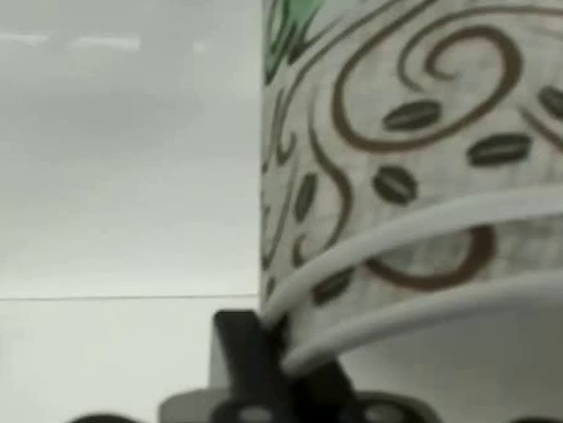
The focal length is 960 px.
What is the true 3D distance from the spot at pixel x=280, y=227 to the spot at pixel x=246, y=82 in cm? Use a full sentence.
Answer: The direct distance between the spot at pixel x=280, y=227 and the spot at pixel x=246, y=82 works out to 21.2 centimetres.
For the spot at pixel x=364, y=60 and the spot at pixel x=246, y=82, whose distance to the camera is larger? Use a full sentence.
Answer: Between the spot at pixel x=364, y=60 and the spot at pixel x=246, y=82, the more distant from the lens is the spot at pixel x=246, y=82.
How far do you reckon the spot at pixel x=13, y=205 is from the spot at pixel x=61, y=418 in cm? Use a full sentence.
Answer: The vector from the spot at pixel x=13, y=205 to the spot at pixel x=61, y=418 has a length of 10.7 centimetres.
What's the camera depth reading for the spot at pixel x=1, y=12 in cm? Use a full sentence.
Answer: The spot at pixel x=1, y=12 is at a depth of 30.6 centimetres.
